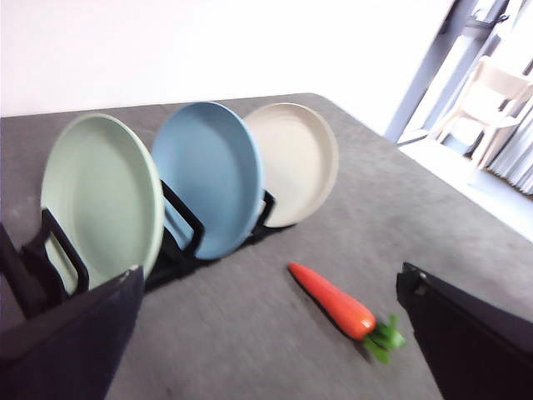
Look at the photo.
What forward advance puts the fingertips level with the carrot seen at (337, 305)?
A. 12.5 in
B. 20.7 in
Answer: A
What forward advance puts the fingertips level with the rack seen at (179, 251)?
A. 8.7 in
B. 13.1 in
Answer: B
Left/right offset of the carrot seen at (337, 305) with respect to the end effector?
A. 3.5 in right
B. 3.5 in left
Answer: A
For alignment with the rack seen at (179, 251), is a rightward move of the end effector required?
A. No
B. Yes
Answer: A
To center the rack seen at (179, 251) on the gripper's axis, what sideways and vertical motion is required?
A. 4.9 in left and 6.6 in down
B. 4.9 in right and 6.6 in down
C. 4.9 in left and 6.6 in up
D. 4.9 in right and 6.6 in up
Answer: A
